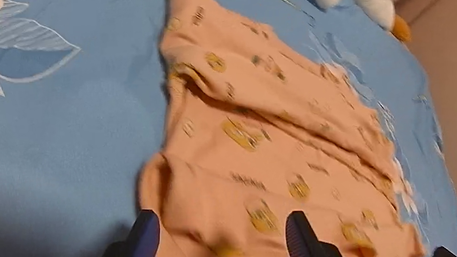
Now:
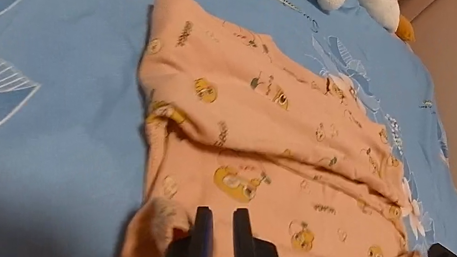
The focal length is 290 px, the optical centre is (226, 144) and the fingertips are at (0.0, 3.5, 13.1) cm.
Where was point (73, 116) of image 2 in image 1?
[107, 72]
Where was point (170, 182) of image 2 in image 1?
[188, 125]
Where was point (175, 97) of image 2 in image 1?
[192, 62]
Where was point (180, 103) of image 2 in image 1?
[196, 66]
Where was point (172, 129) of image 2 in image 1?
[189, 87]
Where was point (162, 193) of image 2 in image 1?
[182, 132]
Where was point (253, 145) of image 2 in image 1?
[255, 105]
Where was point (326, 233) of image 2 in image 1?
[320, 189]
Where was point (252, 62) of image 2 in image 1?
[255, 45]
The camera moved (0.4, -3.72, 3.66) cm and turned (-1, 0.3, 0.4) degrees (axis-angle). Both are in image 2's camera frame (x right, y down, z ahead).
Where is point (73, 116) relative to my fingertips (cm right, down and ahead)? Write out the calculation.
Same point in image 1: (107, 72)
Lens distortion: too large to triangulate
Depth by eye: about 14.9 cm
Right of the camera: about -8.7 cm
Down from the camera: about -1.6 cm
Offset = (right, down, depth) - fingertips = (-8.7, -1.6, 14.9) - (0.0, 3.5, 13.1) = (-8.7, -5.1, 1.8) cm
Between the fingers? no
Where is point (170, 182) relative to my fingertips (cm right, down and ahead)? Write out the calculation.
Same point in image 1: (188, 125)
Lens distortion: small
Corrected for the turn = (188, 125) rotated by (1, -0.3, -0.4) degrees = (186, 120)
Parallax in y = 120 - 182 = -62 px
Pixels from centre = 120 - 144 = -24 px
Depth = (focal length * move down - pixels from centre * move ahead) / parallax = (290 * (-3.72) - (-24) * 3.66) / (-62) = (-1078.8 - (-87.84)) / (-62) = -990.96 / (-62) = 16.0 cm
Right of the camera = (x - centre x) * depth / focal length = (170 - 226) * 16.0 / 290 = -3.1 cm
Down from the camera = (y - centre y) * depth / focal length = (182 - 144) * 16.0 / 290 = 2.1 cm
Offset = (right, down, depth) - fingertips = (-3.1, 2.1, 16.0) - (0.0, 3.5, 13.1) = (-3.1, -1.4, 2.9) cm
Between the fingers? no
